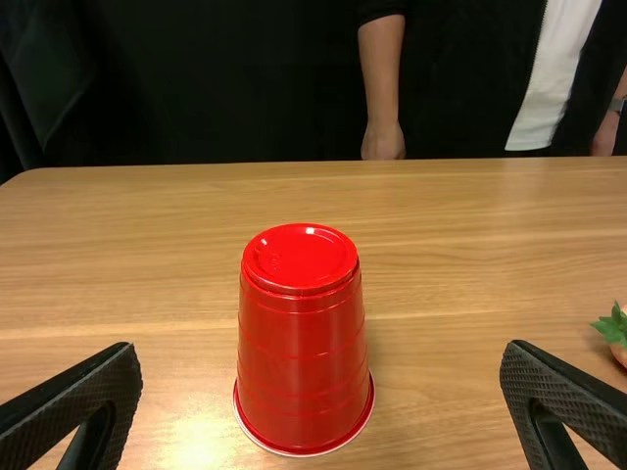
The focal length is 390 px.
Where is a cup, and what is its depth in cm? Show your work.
Position in the image: (304, 392)
Endpoints: (239, 339), (364, 339)
Size in the image = 364 - 239 = 125 px
Physical size ≈ 7.1 cm
Depth = focal length * physical size / size in the image = 390 * 7.1 / 125 = 22.2 cm
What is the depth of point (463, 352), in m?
0.291
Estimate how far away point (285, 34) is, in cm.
58.7
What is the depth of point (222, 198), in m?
0.503
